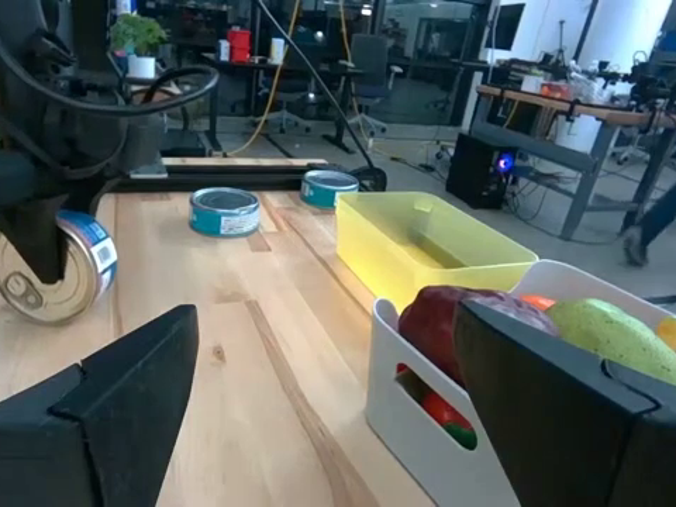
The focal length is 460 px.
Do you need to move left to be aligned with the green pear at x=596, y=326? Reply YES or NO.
NO.
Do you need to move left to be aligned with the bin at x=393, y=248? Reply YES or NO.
NO.
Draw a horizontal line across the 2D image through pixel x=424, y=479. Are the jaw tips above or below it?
Above.
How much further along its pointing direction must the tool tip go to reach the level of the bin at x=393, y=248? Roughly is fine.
28 cm.
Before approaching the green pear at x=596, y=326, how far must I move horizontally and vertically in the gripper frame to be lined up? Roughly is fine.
Right by 15 cm / down by 7 cm.
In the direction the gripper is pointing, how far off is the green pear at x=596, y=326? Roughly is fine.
11 cm.
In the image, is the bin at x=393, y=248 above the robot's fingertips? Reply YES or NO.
YES.
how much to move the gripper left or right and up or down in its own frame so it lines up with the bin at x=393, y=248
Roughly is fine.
Right by 8 cm / down by 8 cm.
